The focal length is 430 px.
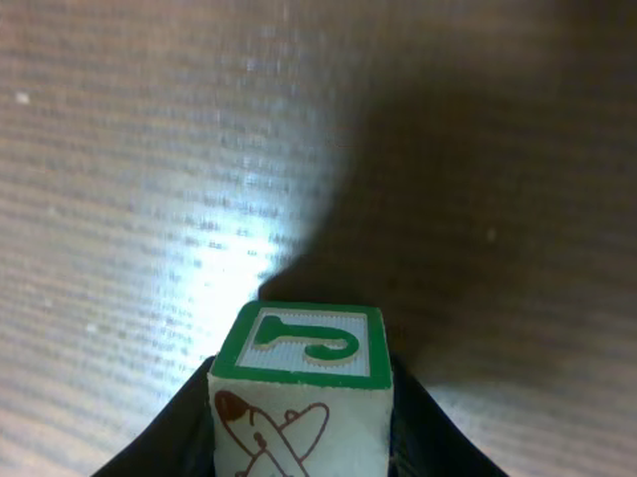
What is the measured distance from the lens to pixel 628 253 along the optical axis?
8.1cm

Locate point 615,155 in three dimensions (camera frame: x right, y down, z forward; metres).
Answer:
(0.051, -0.014, 0.077)

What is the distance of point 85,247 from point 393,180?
7.3 cm

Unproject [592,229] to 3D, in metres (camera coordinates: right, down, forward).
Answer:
(0.050, -0.002, 0.081)

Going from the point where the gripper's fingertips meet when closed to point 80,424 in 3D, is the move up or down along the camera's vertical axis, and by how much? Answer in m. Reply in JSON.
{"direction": "down", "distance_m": 0.018}

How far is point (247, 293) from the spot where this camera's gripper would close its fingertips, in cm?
2.5

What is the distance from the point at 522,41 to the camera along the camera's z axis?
2.92 inches

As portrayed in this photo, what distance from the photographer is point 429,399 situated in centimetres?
7.4

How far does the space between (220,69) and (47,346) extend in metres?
0.086

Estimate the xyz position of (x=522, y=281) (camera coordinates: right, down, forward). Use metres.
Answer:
(0.040, 0.008, 0.086)

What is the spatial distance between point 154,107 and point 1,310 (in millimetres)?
72

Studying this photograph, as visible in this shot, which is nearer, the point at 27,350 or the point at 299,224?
the point at 299,224

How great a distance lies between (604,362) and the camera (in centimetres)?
8.7

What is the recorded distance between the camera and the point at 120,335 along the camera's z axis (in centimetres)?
10.5

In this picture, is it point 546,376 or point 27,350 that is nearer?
point 546,376

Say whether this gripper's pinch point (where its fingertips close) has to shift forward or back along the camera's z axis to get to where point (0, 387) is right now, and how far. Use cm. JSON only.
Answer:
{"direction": "forward", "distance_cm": 2.2}

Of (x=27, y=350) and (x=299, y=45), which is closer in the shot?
(x=299, y=45)

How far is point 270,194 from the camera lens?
0.290 feet

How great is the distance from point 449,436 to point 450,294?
0.032 meters

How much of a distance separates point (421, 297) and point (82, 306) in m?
0.081

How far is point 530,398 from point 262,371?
58 millimetres

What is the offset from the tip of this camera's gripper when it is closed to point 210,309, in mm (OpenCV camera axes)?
(-20, -18, 4)

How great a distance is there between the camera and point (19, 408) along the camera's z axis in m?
0.118

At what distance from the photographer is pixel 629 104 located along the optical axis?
2.93 inches

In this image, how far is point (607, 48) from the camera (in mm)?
73
